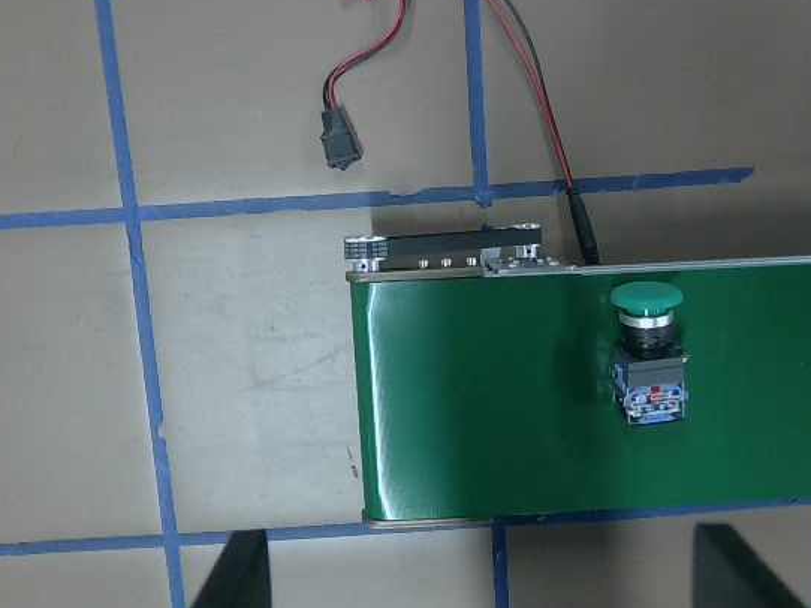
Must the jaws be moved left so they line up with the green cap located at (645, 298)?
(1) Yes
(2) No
(2)
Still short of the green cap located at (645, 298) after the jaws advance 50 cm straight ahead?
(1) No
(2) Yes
(1)
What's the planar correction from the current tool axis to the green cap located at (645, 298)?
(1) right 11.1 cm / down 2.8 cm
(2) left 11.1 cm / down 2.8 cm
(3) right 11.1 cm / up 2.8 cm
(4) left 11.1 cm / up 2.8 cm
(3)
